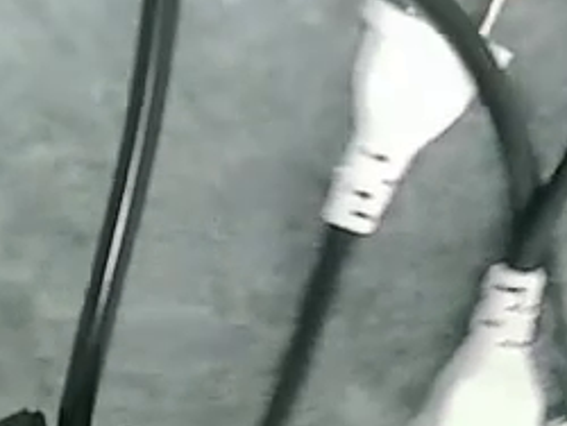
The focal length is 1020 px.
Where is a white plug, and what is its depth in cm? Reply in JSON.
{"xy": [481, 418], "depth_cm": 21.3}
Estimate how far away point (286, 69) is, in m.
0.182
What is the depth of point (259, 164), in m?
0.188
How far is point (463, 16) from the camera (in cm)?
18.0
